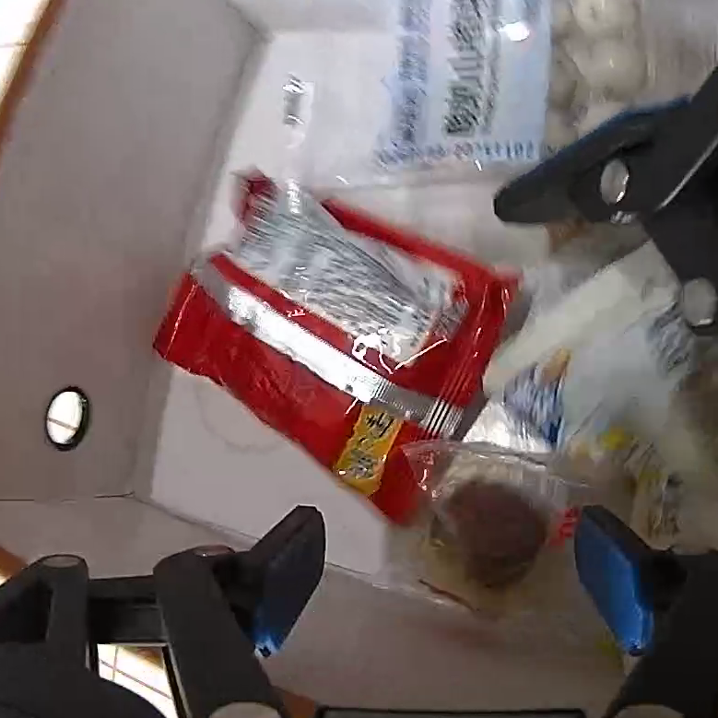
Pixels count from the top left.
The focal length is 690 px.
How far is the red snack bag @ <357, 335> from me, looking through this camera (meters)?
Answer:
0.213 meters
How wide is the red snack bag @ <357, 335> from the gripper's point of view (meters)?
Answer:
0.075 meters
